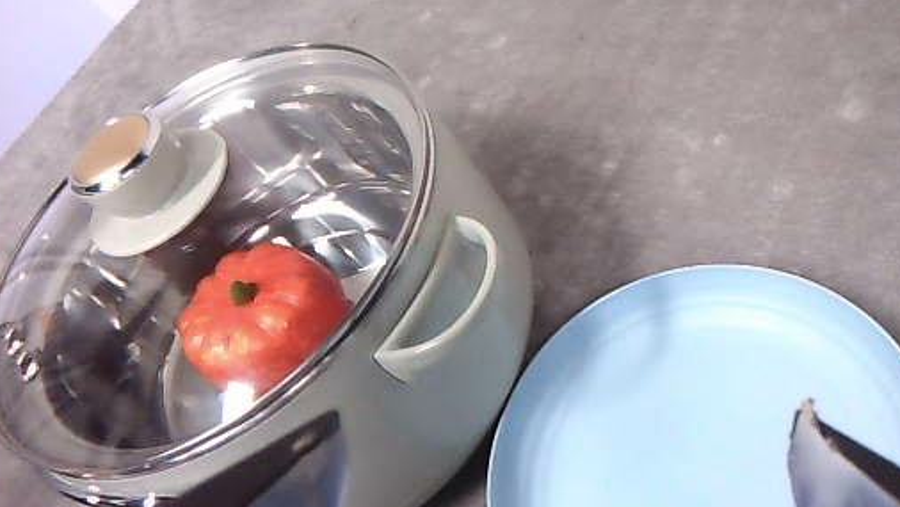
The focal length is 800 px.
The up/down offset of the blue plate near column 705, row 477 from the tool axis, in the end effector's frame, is 0.15 meters down.
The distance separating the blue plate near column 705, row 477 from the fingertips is 0.25 meters.
